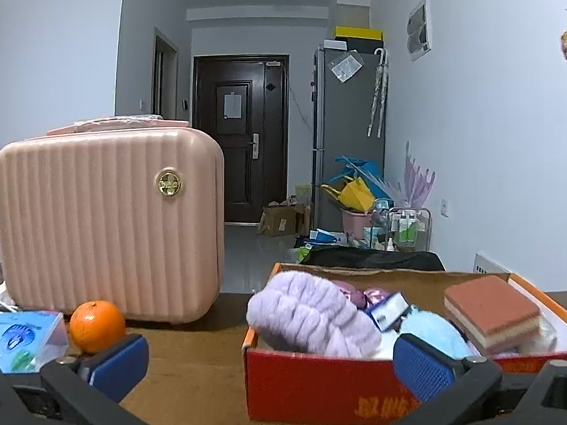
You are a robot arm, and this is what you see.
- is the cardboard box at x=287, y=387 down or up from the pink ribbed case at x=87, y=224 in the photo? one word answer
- Down.
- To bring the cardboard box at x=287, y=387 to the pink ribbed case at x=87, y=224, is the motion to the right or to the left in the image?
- Left.
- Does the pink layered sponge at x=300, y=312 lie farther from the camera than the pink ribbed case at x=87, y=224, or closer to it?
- Closer.
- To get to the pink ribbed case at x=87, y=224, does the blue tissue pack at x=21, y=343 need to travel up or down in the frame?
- Up.
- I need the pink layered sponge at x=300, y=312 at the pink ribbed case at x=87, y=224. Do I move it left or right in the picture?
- Left.
